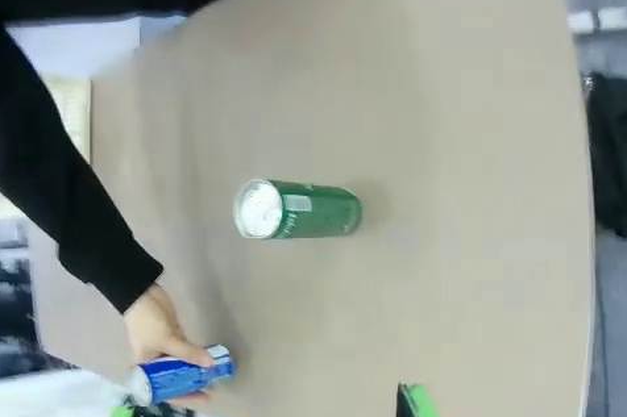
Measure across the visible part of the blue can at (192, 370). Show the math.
Real span ≈ 13.9 cm
Edges: (128, 389), (230, 360)
Span in the image = √((230 - 128)² + (389 - 360)²) = 106 px
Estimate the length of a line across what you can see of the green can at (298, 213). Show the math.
Real span ≈ 4.8 cm
Edges: (298, 183), (298, 237)
Span in the image = 237 - 183 = 54 px
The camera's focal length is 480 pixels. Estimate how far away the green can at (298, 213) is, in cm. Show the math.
Distance from the camera = focal length × real span / span in the image = 480 × 4.8 / 54 = 42.7 cm
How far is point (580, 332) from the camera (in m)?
0.34
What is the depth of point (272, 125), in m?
0.56
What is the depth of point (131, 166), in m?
0.78
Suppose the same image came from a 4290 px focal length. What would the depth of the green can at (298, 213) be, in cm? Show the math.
Distance from the camera = focal length × real span / span in the image = 4290 × 4.8 / 54 = 381.3 cm
